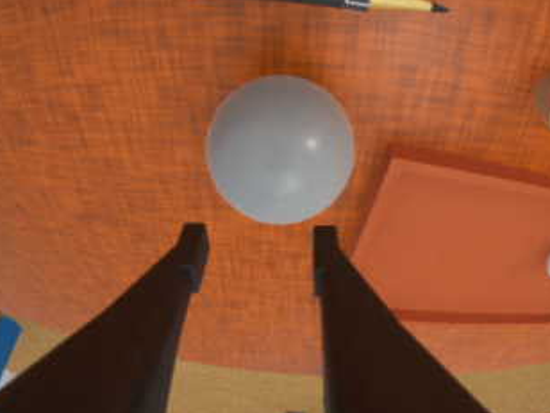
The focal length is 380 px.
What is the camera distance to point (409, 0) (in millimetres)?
131

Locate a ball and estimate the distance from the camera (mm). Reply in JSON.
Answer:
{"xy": [279, 149], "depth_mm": 134}

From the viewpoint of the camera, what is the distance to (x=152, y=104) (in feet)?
0.644

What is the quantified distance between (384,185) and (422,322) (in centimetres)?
16.8

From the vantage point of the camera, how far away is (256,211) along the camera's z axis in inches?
5.96

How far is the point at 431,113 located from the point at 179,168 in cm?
15.1

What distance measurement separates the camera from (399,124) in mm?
187

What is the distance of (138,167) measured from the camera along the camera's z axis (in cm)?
23.0

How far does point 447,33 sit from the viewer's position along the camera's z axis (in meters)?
0.149

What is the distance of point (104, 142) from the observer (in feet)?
0.718

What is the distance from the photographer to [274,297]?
0.317 m

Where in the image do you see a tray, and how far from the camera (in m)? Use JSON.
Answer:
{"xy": [490, 240], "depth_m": 0.238}

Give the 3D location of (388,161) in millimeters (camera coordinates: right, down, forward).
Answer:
(60, -23, 192)

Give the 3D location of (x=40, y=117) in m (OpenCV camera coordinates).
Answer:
(-0.156, -0.055, 0.210)
